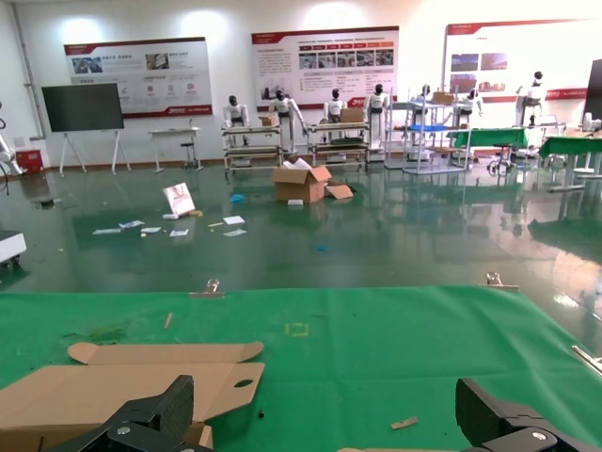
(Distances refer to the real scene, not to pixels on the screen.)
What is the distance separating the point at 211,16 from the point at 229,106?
1519 millimetres

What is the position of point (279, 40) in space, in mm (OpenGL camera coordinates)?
(-414, 3353, -6533)

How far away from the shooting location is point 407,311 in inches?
26.47

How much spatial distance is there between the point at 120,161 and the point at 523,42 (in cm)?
735.1

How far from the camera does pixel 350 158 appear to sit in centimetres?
686.5

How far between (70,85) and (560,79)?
8.427 meters

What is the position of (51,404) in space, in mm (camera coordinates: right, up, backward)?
(-296, -207, -429)

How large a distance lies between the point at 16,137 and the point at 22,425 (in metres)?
7.337

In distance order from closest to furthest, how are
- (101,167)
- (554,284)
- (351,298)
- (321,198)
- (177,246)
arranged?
(351,298) < (554,284) < (177,246) < (321,198) < (101,167)

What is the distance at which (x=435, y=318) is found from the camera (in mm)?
644

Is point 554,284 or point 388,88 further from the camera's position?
point 388,88

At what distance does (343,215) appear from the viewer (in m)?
4.115

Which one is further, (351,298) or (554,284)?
(554,284)

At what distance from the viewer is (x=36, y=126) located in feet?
20.612

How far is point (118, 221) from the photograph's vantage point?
394.4 cm

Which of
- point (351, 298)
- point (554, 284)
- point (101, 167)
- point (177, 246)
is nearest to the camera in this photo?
point (351, 298)

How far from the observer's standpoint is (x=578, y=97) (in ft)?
20.646

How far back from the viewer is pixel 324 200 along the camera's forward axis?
15.477ft

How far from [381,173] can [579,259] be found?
3.588 metres

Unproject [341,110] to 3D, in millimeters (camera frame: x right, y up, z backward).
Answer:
(694, 2098, -6576)

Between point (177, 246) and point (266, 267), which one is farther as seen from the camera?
point (177, 246)

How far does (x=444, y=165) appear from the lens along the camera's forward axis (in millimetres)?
6746

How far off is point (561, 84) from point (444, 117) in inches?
80.59
